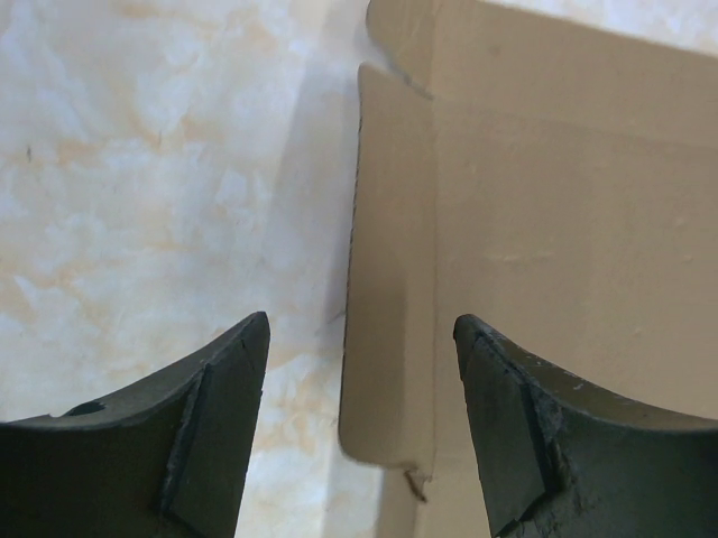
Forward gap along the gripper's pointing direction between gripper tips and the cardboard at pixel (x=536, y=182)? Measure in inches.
4.5
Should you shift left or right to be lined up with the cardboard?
right
